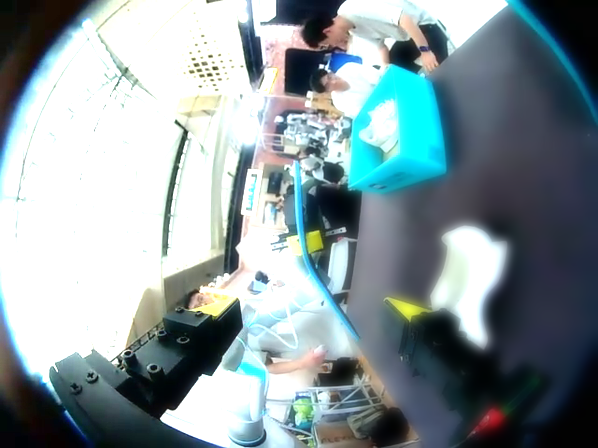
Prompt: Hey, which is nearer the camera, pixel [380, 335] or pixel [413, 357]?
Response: Pixel [413, 357].

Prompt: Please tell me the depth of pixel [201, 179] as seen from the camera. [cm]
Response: 588 cm.

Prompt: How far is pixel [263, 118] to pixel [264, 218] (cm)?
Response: 377 cm.

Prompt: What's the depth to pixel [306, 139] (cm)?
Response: 465 cm.

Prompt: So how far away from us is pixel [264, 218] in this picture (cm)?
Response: 732 cm.

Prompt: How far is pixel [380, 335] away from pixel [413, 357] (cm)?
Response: 63 cm.

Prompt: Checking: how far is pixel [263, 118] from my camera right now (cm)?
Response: 600 cm.

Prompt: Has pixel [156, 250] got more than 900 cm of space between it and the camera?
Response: No.

